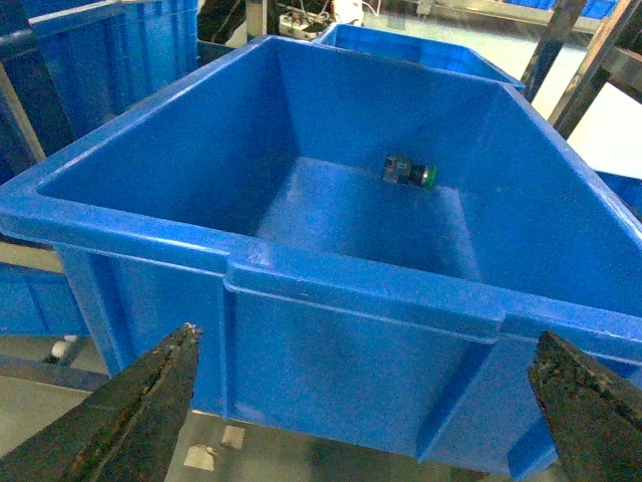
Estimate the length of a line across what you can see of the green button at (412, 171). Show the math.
Actual span: about 7.7 cm
Edges: (385, 167), (435, 175)
Span in pixels = sqrt((435 - 385)^2 + (175 - 167)^2) = 51 px
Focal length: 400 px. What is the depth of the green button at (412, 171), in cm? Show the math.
Distance from the camera = focal length * actual span / span in pixels = 400 * 7.7 / 51 = 60.4 cm
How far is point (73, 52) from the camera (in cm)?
49.7
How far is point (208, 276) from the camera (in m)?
0.19
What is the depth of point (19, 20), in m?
0.28
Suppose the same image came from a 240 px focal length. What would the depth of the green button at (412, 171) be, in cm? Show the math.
Distance from the camera = focal length * actual span / span in pixels = 240 * 7.7 / 51 = 36.2 cm
